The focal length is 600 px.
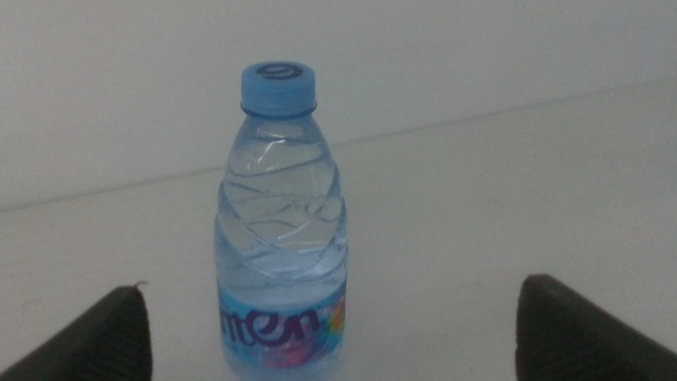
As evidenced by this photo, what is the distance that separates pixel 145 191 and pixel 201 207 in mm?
52

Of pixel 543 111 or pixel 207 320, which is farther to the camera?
pixel 543 111

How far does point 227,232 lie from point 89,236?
205 mm

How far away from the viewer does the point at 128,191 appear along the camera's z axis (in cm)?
46.6

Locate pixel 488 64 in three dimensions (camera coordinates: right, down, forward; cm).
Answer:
(14.7, -12.4, 60.0)

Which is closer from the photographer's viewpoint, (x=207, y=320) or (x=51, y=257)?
(x=207, y=320)

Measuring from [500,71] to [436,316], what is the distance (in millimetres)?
336

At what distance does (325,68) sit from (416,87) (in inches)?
3.99

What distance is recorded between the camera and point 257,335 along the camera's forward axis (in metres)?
0.27

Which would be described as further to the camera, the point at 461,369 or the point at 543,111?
the point at 543,111

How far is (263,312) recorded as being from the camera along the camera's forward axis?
0.27m

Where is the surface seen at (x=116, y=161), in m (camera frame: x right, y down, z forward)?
(-0.174, -0.022, 0.467)

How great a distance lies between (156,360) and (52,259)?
12.4cm

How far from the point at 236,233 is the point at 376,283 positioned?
6.03 inches

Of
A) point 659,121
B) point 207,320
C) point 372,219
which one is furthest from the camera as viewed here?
point 659,121

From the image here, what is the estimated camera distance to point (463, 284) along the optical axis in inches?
15.11

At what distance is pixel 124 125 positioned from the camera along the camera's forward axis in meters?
0.46

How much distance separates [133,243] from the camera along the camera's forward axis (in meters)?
0.41

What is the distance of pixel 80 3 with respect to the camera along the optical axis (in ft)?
1.31

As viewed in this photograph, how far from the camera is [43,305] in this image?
353 mm

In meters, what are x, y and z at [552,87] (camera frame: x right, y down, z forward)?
(0.228, -0.111, 0.655)

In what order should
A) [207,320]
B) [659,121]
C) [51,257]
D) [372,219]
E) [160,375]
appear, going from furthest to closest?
[659,121], [372,219], [51,257], [207,320], [160,375]

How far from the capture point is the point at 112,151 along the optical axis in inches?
18.16
